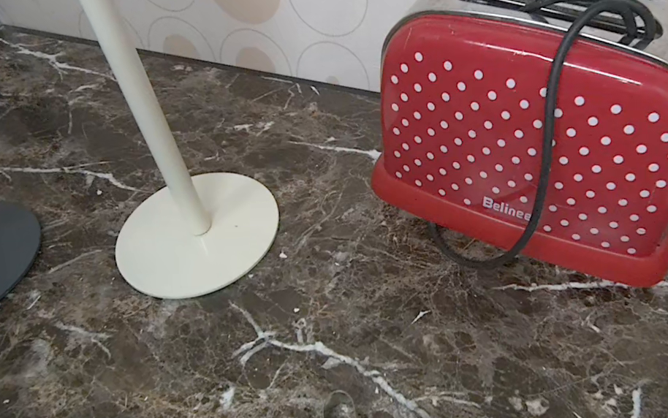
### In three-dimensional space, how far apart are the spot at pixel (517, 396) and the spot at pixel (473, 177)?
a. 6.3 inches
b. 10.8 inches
a

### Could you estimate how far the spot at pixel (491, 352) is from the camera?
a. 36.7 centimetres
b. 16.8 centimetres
a

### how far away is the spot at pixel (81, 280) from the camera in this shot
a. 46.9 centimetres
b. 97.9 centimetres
a

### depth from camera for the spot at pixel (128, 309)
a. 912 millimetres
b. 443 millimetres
b

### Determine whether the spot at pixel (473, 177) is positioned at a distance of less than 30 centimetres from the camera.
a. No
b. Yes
a

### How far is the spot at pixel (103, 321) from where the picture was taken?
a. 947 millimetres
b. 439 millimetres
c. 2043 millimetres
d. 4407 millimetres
b

